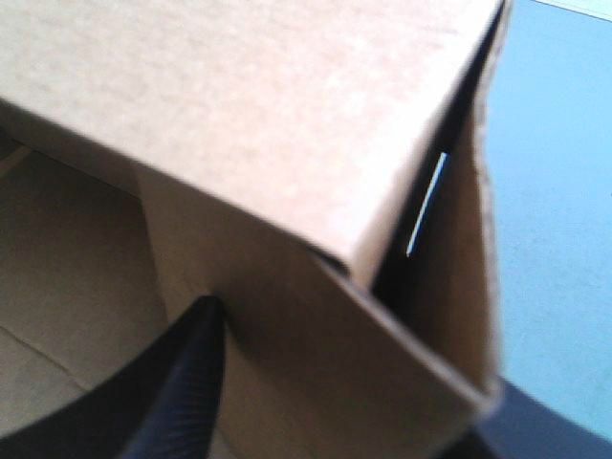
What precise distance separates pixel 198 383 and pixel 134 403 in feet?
0.072

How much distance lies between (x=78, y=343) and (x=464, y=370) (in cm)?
21.8

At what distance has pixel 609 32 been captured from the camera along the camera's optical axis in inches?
16.76

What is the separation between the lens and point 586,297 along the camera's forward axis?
0.871 feet

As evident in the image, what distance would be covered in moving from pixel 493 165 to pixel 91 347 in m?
0.270

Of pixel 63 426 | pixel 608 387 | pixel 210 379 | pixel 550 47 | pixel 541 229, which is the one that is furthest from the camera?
pixel 550 47

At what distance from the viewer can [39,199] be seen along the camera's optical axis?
0.302 meters

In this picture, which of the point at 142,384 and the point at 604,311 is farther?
the point at 604,311

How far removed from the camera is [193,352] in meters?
0.091

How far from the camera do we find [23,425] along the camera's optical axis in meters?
0.219

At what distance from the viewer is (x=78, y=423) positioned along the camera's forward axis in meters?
0.066

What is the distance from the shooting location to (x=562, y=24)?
0.431 m

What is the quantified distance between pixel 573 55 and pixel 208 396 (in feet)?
1.388

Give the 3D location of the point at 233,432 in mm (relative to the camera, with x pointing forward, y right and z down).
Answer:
(194, -29, 92)

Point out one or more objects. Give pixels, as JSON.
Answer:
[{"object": "folded side wall", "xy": [238, 116]}]

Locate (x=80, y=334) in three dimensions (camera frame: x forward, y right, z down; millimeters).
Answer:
(247, -116, 66)

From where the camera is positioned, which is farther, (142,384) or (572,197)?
(572,197)

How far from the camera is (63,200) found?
0.301m
